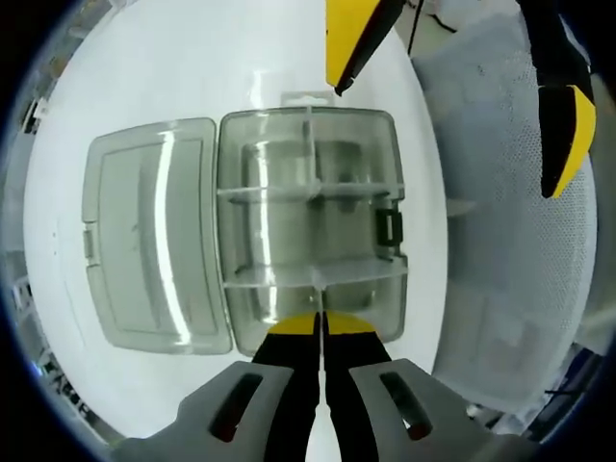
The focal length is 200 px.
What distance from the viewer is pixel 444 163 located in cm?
18.8

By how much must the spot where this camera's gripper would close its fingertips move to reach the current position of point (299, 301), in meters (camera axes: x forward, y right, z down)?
(0.037, -0.012, 0.014)

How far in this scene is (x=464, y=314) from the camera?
174 mm

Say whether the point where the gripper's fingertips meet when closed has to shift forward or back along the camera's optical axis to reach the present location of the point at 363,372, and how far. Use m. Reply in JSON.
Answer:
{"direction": "back", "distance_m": 0.071}

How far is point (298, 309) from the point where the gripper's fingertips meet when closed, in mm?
44

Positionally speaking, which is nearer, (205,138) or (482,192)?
(205,138)

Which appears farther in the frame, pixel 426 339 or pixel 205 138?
pixel 426 339

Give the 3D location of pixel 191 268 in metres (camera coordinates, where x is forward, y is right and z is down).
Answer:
(0.117, -0.085, 0.030)

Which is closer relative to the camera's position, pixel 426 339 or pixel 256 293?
pixel 256 293

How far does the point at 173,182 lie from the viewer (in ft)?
0.37

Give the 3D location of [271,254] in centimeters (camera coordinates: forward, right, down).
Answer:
(15.9, -3.6, 2.4)

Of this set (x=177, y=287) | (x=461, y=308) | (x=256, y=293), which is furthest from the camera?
(x=461, y=308)

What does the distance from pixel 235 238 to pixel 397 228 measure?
0.373 feet

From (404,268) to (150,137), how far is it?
20.1 cm

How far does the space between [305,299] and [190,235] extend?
0.10m

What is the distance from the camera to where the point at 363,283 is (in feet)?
0.55

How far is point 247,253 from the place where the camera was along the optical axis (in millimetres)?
156

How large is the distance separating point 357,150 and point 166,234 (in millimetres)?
164

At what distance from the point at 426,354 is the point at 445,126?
0.876 feet

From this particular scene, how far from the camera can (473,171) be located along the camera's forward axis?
6.73 inches

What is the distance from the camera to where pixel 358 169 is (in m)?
0.17

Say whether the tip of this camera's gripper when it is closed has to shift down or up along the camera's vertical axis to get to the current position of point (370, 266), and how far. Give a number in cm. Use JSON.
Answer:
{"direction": "up", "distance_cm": 2.0}

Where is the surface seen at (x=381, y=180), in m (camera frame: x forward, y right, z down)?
(0.171, 0.057, -0.039)

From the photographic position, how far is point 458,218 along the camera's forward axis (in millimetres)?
186

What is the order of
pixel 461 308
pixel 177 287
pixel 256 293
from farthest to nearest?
pixel 461 308 → pixel 256 293 → pixel 177 287

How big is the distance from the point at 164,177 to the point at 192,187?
2.4 cm

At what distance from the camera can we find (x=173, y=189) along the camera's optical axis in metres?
0.11
